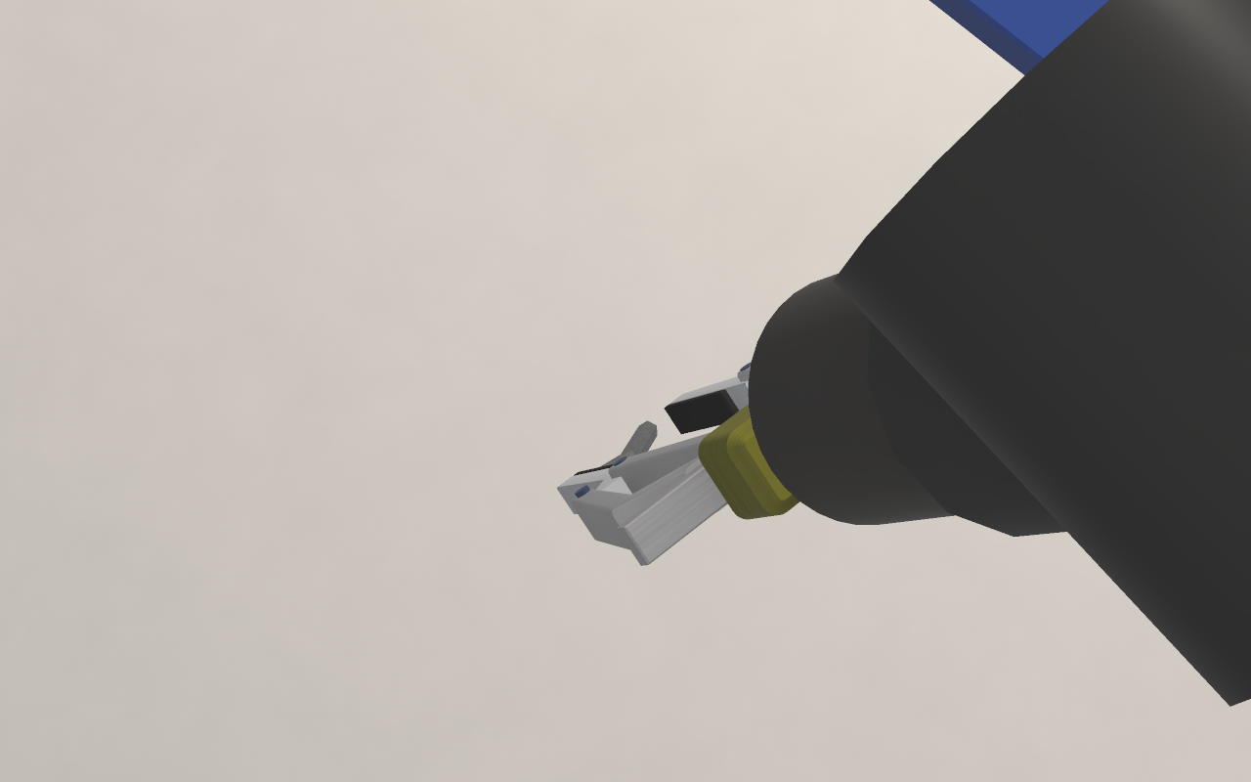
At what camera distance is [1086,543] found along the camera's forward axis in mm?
402

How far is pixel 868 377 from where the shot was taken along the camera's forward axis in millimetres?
461

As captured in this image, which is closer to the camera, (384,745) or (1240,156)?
(1240,156)

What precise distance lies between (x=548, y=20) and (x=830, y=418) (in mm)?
1191

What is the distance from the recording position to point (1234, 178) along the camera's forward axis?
36.5cm

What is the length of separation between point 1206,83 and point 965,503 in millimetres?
120

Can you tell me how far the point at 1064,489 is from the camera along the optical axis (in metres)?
0.395

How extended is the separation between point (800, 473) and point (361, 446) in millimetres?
1099

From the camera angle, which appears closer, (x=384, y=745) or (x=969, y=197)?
(x=969, y=197)

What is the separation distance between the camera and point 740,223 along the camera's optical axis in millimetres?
1618

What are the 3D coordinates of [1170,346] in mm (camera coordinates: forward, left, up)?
(367, -94, 8)

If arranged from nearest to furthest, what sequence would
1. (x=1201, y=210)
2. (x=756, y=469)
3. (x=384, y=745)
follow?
(x=1201, y=210), (x=756, y=469), (x=384, y=745)

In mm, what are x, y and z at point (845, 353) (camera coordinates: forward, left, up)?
(484, -50, 9)

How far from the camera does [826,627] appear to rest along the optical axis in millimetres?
1570

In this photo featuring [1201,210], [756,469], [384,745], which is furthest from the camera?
[384,745]

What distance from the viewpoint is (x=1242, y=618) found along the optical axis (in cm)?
37.8

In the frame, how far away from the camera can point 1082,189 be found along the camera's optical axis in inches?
14.49

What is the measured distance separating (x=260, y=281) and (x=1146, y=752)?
0.744 metres

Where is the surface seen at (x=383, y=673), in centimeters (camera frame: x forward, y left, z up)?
(156.5, 17.8, -20.8)

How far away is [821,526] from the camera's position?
1.582 meters

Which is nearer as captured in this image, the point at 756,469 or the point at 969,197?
the point at 969,197

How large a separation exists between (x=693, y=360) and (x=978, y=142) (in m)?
1.229

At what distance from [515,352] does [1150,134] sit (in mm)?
1248
